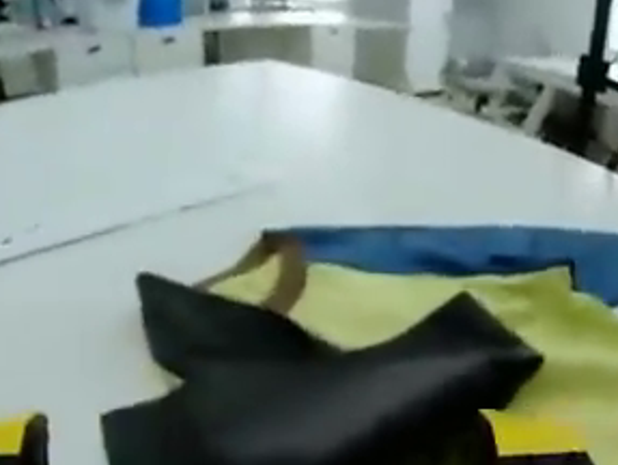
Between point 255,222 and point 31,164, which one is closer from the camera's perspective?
point 255,222

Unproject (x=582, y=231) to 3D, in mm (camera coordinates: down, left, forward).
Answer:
(0, -273, 396)

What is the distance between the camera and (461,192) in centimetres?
45.7

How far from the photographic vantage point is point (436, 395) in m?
0.180

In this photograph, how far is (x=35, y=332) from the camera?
0.776 feet

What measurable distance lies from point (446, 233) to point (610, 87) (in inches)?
23.73

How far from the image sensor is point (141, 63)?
2072 millimetres

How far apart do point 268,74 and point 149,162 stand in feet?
1.720

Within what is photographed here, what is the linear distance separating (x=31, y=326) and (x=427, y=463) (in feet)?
0.770

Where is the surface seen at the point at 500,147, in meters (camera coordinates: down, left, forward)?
(-0.119, -0.276, 0.607)

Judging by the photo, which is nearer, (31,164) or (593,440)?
(593,440)

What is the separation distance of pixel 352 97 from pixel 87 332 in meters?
0.646

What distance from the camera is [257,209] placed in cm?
39.4

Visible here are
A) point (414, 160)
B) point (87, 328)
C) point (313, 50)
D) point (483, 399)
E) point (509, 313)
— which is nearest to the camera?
point (483, 399)

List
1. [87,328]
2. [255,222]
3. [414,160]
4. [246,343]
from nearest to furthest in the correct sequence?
[246,343] → [87,328] → [255,222] → [414,160]

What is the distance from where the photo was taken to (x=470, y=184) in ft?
1.573

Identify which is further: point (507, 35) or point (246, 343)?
point (507, 35)

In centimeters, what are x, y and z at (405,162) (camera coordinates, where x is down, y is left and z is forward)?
(-8.1, -11.4, 52.1)

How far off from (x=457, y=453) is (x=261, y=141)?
448 mm

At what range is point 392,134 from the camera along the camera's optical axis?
2.009 ft

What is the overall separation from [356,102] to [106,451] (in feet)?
2.255

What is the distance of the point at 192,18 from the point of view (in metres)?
2.823

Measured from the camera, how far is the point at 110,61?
1969 millimetres
